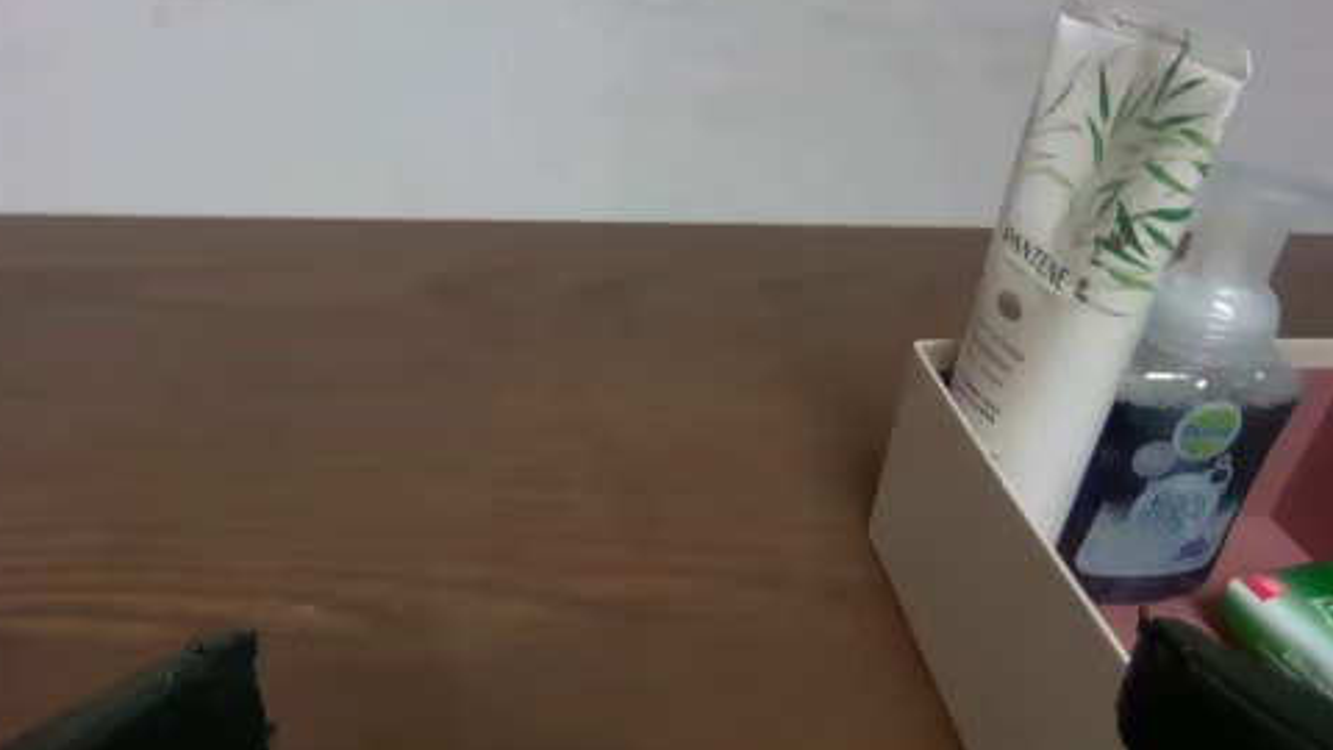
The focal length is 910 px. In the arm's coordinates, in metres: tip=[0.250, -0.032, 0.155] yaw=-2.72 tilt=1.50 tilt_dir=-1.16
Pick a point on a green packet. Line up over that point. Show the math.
Green packet: pixel (1309, 615)
Where the gripper would land: below the image
Error right in the image ≈ 0.232 m
Error up in the image ≈ 0.153 m
Image right, in the arm's axes = (cos(yaw), sin(yaw)) = (cos(-2.72), sin(-2.72)) = (-0.912, -0.409)
Image up, in the arm's axes = (-sin(yaw), cos(yaw)) = (0.409, -0.912)
Move = error right × image right + error up × image up = 0.232 × (-0.912, -0.409) + 0.153 × (0.409, -0.912) = (-0.149, -0.234) m
Goal = tip + move = (0.250, -0.032) + (-0.149, -0.234) = (0.101, -0.266) m
Distance to move = √((-0.149)² + (-0.234)²) = 0.277 m
Lined up to begin with (within 0.02 m)? 0.277 ≥ 0.02, so no
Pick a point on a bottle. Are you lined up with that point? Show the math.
Bottle: pixel (1209, 381)
Where the gripper would land: below the image
Error right in the image ≈ 0.182 m
Error up in the image ≈ 0.184 m
Image right, in the arm's axes = (cos(yaw), sin(yaw)) = (cos(-2.72), sin(-2.72)) = (-0.912, -0.409)
Image up, in the arm's axes = (-sin(yaw), cos(yaw)) = (0.409, -0.912)
Move = error right × image right + error up × image up = 0.182 × (-0.912, -0.409) + 0.184 × (0.409, -0.912) = (-0.091, -0.242) m
Goal = tip + move = (0.250, -0.032) + (-0.091, -0.242) = (0.159, -0.274) m
Distance to move = √((-0.091)² + (-0.242)²) = 0.259 m
Lined up (within 0.02 m)? 0.259 ≥ 0.02, so no
